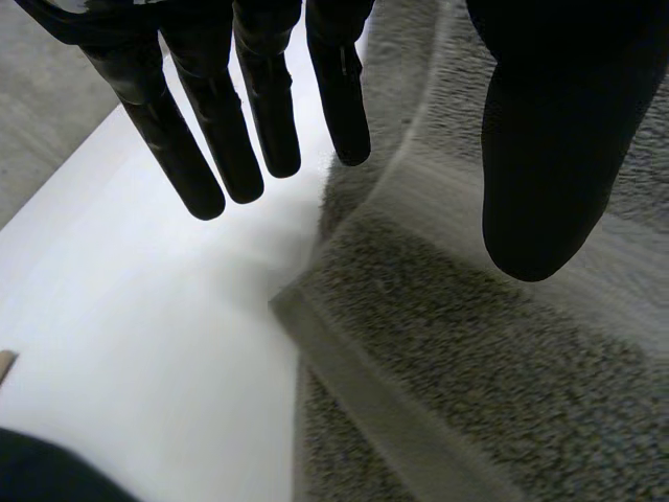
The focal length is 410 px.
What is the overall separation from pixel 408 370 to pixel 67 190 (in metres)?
0.448

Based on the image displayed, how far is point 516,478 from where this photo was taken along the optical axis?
0.122m

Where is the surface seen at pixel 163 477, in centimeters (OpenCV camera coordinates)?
(-7.2, 9.4, 17.1)

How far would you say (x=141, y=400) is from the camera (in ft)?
0.664

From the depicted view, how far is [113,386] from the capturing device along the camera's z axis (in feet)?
0.715

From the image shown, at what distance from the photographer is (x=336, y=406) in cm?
15.6

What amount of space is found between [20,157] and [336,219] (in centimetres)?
47.6

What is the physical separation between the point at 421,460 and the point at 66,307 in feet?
0.895

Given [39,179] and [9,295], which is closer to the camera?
[9,295]

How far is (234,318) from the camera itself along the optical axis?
8.08 inches

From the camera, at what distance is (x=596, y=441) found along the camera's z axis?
12.0 cm

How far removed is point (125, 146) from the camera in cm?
43.1

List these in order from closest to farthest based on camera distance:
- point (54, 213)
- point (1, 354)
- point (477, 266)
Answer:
point (477, 266) < point (1, 354) < point (54, 213)

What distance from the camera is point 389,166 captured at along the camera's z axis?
0.209 m

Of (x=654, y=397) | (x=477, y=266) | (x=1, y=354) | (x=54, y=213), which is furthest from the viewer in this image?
(x=54, y=213)

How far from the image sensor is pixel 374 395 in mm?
151

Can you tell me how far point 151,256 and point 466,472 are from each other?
0.767 ft

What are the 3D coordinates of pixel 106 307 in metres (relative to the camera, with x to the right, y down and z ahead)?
(-0.150, 0.035, 0.267)

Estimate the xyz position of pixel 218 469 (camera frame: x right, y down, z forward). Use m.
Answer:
(-0.046, 0.085, 0.162)

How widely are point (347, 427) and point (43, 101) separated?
55.1 centimetres

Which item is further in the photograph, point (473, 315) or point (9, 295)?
point (9, 295)

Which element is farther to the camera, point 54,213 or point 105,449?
point 54,213

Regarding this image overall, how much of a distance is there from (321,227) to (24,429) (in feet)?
0.664
